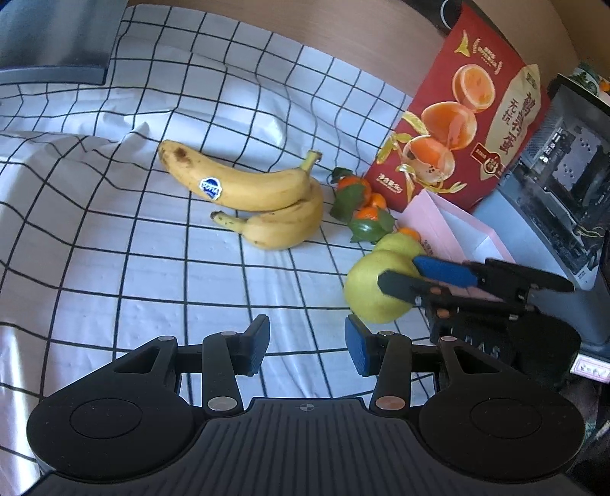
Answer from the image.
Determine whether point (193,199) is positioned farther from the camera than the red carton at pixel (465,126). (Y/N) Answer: N.
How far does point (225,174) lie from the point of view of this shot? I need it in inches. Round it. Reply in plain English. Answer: The camera sees point (225,174) at a depth of 10 in.
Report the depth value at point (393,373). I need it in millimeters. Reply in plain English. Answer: Looking through the camera, point (393,373) is about 73 mm away.
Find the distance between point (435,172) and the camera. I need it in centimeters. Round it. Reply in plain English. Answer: Measured from the camera, point (435,172) is 38 cm away.
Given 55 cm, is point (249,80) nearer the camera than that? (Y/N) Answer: Y.
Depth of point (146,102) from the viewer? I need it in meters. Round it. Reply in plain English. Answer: Point (146,102) sits 0.26 m from the camera.
